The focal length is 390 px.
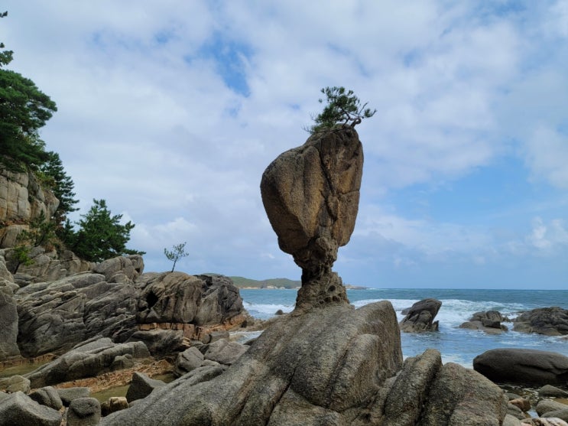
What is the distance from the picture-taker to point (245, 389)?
8117 millimetres

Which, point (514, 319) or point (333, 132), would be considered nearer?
point (333, 132)

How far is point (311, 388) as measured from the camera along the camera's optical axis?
7492mm

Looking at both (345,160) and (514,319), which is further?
(514,319)

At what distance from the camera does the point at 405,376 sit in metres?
7.31

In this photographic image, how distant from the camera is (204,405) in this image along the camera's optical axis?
750 cm

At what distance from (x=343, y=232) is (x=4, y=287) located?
21.3 meters

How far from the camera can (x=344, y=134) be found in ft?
45.2

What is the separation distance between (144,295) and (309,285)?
21226 mm

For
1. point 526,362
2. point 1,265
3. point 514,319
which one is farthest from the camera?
point 514,319

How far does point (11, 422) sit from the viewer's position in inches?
411

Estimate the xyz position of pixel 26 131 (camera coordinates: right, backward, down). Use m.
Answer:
(-27.09, -40.53, -8.60)

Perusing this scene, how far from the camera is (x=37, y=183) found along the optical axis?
4772 cm

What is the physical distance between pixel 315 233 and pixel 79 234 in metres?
48.1

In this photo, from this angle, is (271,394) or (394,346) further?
(394,346)

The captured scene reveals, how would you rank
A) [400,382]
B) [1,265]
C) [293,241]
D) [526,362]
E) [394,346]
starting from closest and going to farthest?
1. [400,382]
2. [394,346]
3. [293,241]
4. [526,362]
5. [1,265]

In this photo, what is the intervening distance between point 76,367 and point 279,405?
1556 centimetres

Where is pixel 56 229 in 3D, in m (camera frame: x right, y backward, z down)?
(-29.54, -50.16, 2.09)

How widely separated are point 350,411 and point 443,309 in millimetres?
63848

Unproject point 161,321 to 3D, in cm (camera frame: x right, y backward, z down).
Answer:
(-928, -2923, 823)

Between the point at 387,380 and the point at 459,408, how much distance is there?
224cm

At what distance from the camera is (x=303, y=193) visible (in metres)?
12.0

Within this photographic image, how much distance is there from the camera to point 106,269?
37.1m
